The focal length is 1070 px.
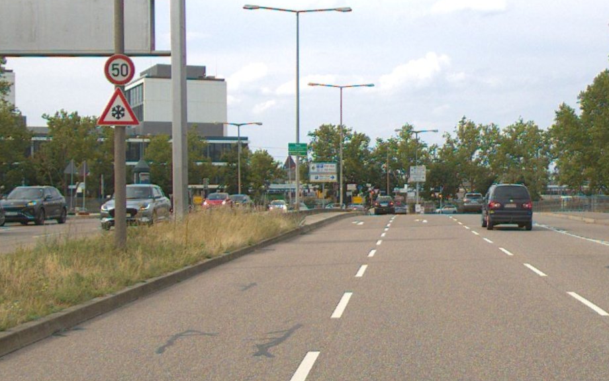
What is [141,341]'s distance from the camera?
11.5 meters

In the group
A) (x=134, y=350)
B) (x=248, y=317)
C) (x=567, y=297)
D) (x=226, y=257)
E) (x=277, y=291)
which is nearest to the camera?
(x=134, y=350)

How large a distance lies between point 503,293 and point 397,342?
5.34 meters

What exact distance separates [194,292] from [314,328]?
18.0 feet

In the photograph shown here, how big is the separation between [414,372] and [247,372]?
1411 millimetres

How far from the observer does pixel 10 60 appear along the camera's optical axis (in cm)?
3311

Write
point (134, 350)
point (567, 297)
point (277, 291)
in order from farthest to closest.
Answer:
point (277, 291), point (567, 297), point (134, 350)

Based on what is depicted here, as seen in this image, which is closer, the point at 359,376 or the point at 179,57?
the point at 359,376

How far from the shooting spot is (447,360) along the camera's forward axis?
9581mm

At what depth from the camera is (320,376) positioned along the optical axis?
8.83 metres

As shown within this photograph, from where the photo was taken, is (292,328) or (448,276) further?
(448,276)

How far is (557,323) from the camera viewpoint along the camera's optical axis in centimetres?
1211

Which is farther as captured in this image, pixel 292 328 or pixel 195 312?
pixel 195 312

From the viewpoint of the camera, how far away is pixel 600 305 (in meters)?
13.8

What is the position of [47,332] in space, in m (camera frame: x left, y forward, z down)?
(2.74, 12.02, 1.47)

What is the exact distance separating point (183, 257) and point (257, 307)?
7.07 m

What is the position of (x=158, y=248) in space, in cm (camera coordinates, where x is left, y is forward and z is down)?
(303, 2298, 117)

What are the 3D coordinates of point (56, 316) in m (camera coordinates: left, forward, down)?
(2.77, 12.53, 1.35)

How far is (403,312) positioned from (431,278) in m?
5.18

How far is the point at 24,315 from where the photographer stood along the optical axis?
12.0m

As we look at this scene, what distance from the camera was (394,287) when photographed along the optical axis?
17.1m

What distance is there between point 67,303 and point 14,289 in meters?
1.09

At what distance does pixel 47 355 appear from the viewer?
1061cm
